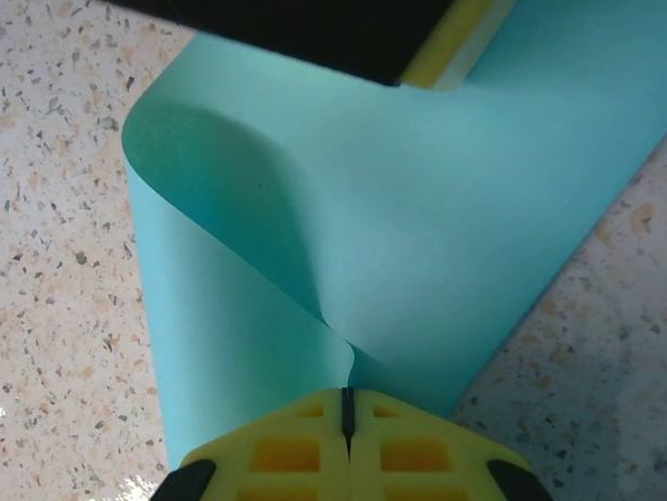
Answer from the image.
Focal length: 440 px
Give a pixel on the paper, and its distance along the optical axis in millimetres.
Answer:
(431, 236), 90 mm
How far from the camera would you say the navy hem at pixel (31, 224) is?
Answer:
I can't see the navy hem here.
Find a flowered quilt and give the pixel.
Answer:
I can't see the flowered quilt here.
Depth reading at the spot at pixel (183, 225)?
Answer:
105 mm
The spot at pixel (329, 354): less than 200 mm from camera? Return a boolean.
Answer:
true
